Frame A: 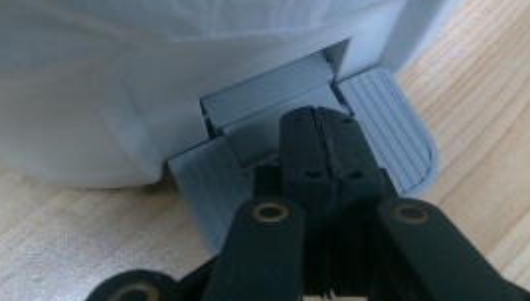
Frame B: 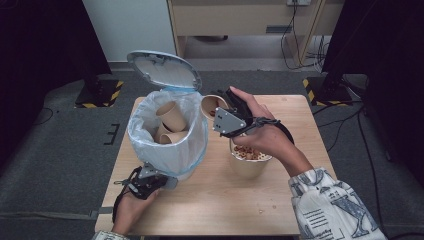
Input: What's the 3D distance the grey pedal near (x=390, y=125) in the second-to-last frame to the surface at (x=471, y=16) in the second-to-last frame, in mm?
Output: 78
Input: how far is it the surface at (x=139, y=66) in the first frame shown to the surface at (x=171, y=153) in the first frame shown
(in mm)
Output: 26
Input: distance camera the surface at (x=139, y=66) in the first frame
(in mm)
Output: 72
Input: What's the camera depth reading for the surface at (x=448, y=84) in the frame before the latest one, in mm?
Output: 139
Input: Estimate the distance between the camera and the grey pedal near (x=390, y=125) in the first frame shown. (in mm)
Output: 102
